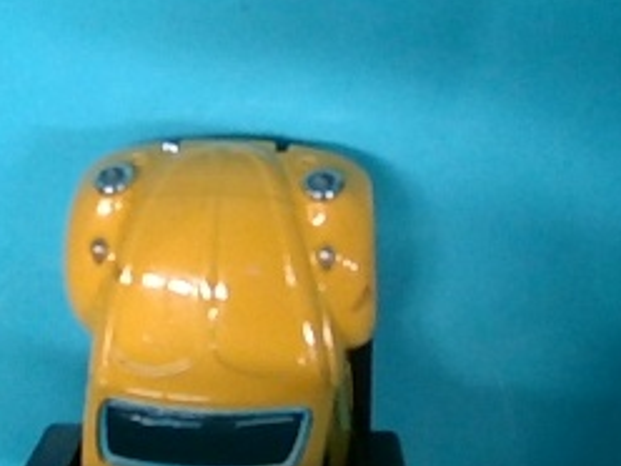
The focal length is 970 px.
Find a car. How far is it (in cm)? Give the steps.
Location: (219, 254)
Edges: (83, 439), (349, 439)
Size in pixels = 349 - 83 = 266 px
Physical size ≈ 3.7 cm
Distance = focal length · physical size / size in pixels = 970 · 3.7 / 266 = 13.5 cm
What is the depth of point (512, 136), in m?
0.16
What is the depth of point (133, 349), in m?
0.13
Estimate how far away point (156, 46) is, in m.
0.16
